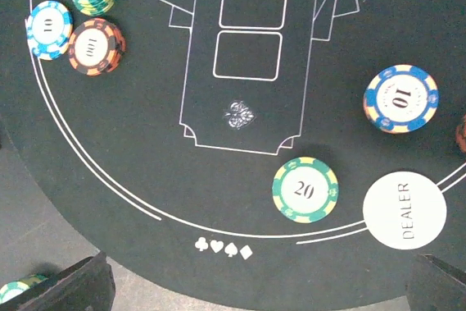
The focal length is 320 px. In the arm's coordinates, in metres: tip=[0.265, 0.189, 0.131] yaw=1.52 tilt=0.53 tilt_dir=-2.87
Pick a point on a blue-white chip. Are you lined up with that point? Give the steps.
Blue-white chip: at (49, 24)
Spot straight below the gripper: (290, 222)
Error right in the picture ≈ -0.187 m
Error up in the picture ≈ 0.149 m
Picture right, in the arm's axes = (cos(yaw), sin(yaw)) = (cos(1.52), sin(1.52)) = (0.051, 0.999)
Picture up, in the arm's axes = (-sin(yaw), cos(yaw)) = (-0.999, 0.051)
Move = error right * picture right + error up * picture up = -0.187 * (0.051, 0.999) + 0.149 * (-0.999, 0.051) = (-0.158, -0.179) m
Target = tip + move = (0.265, 0.189) + (-0.158, -0.179) = (0.107, 0.010) m
Length of the move = sqrt((-0.158)^2 + (-0.179)^2) = 0.239 m
Lined up (within 0.02 m)? 0.239 >= 0.02, so no
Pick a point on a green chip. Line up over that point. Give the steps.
Green chip: at (305, 189)
Spot straight below the gripper: (290, 222)
Error right in the picture ≈ 0.010 m
Error up in the picture ≈ 0.021 m
Picture right, in the arm's axes = (cos(yaw), sin(yaw)) = (cos(1.52), sin(1.52)) = (0.051, 0.999)
Picture up, in the arm's axes = (-sin(yaw), cos(yaw)) = (-0.999, 0.051)
Move = error right * picture right + error up * picture up = 0.010 * (0.051, 0.999) + 0.021 * (-0.999, 0.051) = (-0.020, 0.011) m
Target = tip + move = (0.265, 0.189) + (-0.020, 0.011) = (0.245, 0.200) m
Length of the move = sqrt((-0.020)^2 + 0.011^2) = 0.023 m
Lined up already (within 0.02 m)? 0.023 >= 0.02, so no
